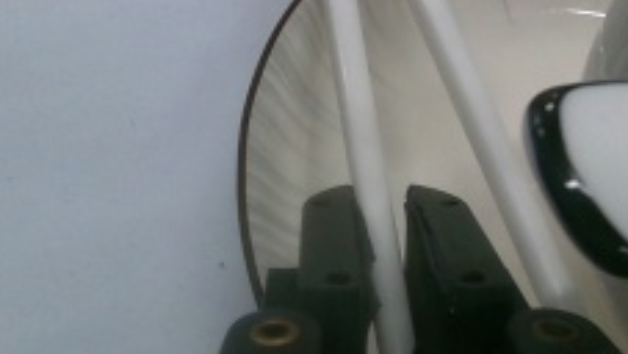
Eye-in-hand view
**Question:** Tell me how far into the scene the plate seen at (x=291, y=103) sits, measured from the camera. In cm, please.
**Answer:** ~12.6 cm

**Question:** Guess how far the spot at (x=200, y=87) is from the lens. In cm, please.
**Answer:** ~15.8 cm

**Question:** Can you tell how far the spot at (x=352, y=269) is from the camera (cm)?
**Answer:** ~8.1 cm

**Question:** What's the range from the camera to the spot at (x=87, y=123) (cm)?
**Answer:** ~15.0 cm

**Question:** What is the depth value of the spot at (x=211, y=222) (cm)?
**Answer:** ~13.9 cm

**Question:** Compute the norm of the vector from the spot at (x=352, y=269) to the plate seen at (x=291, y=103). In cm, please.
**Answer:** ~5.4 cm

**Question:** What is the distance between the camera and the spot at (x=217, y=51) (cm)?
**Answer:** ~16.5 cm

